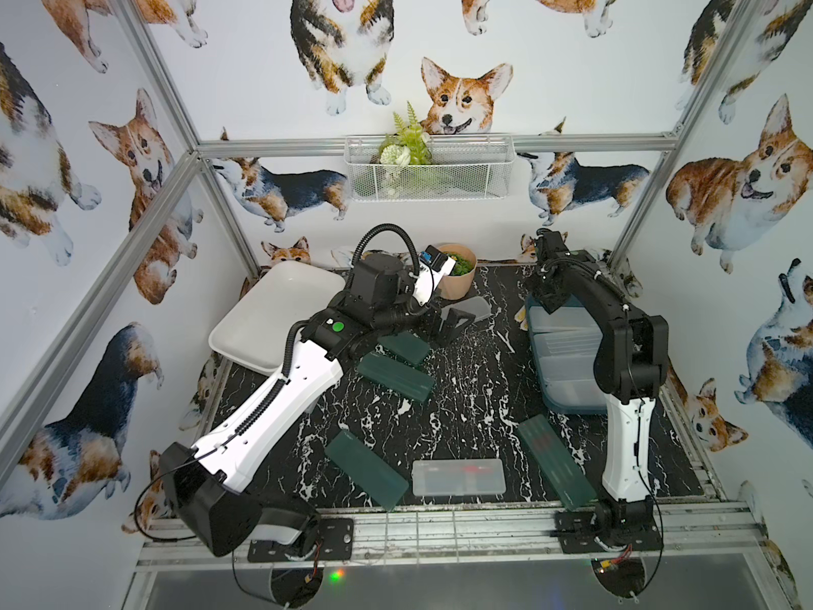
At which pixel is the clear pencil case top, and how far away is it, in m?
(478, 307), 1.136 m
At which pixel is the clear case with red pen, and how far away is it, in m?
(475, 477), 0.824 m
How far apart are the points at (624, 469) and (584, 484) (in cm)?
19.5
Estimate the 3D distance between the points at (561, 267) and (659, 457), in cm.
50.0
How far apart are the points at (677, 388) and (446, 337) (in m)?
0.77
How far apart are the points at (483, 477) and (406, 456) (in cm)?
17.5
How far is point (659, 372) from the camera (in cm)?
60.5
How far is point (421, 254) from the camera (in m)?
0.58
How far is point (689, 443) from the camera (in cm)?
90.9
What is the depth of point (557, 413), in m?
0.92
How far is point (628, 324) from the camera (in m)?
0.61
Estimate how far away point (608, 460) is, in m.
0.69
